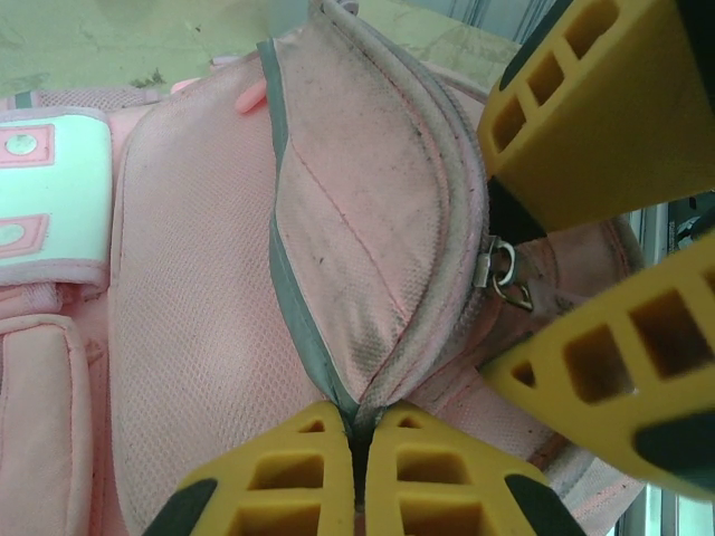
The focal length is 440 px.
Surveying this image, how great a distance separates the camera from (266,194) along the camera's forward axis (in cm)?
16.5

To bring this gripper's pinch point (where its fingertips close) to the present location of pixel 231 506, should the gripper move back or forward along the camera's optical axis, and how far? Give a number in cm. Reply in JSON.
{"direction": "back", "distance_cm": 3.6}

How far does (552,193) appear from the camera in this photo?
10.1 cm

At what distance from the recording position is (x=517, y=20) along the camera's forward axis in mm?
572

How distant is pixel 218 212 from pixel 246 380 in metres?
0.07

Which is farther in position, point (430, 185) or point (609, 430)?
point (430, 185)

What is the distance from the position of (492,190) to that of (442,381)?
0.05 meters

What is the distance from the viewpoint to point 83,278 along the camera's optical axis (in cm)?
17.2

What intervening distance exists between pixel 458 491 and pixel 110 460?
128 mm

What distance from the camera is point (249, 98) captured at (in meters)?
0.19

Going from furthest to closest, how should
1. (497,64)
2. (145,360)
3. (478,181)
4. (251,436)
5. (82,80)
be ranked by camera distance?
(497,64) → (82,80) → (145,360) → (251,436) → (478,181)

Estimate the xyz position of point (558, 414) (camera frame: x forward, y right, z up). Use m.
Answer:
(0.071, 0.034, -0.025)

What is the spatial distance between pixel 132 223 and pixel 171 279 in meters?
0.05

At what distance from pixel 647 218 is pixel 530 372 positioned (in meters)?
0.40

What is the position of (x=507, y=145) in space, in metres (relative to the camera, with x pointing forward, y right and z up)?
(0.099, 0.035, 0.027)

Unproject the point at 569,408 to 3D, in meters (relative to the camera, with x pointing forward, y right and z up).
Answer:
(0.069, 0.035, -0.023)

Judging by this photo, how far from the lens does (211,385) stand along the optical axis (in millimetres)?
128

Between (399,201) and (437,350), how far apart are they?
0.104ft

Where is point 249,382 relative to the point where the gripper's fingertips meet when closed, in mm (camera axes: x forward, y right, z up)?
(31, -30, 1)

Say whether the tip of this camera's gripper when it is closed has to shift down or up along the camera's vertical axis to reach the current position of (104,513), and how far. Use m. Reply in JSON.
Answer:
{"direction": "down", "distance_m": 0.043}

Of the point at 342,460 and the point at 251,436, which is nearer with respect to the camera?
the point at 342,460

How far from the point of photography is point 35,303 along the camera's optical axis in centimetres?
16.5

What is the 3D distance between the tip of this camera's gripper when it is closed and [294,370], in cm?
3.5

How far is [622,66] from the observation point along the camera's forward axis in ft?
0.25

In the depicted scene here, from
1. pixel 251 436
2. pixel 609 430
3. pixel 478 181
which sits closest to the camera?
pixel 609 430

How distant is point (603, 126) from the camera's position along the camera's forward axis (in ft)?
0.28

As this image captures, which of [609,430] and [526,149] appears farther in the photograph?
[526,149]
